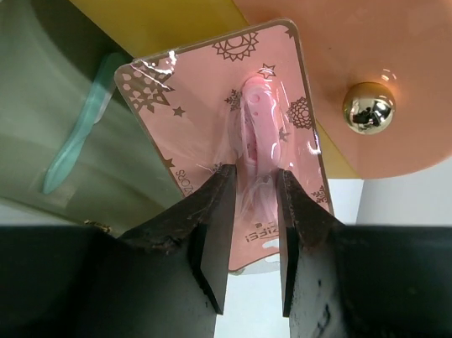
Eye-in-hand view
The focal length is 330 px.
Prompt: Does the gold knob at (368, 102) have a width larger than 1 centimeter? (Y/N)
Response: Y.

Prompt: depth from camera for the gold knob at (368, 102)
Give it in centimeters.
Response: 14.0 centimeters.

